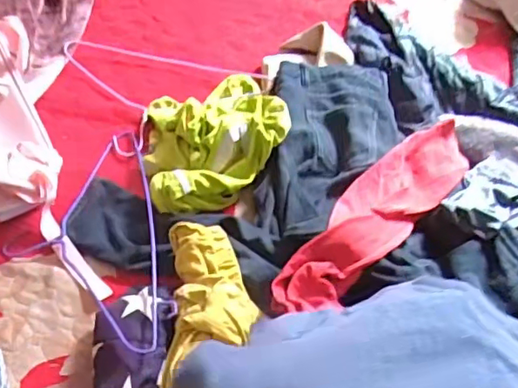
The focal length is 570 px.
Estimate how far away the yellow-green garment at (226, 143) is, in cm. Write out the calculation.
Edge pixels: (147, 125), (291, 125)
Physical size ≈ 23.7 cm
Size in the image = 291 - 147 = 144 px
Depth = focal length × physical size / size in the image = 570 × 23.7 / 144 = 93.8 cm
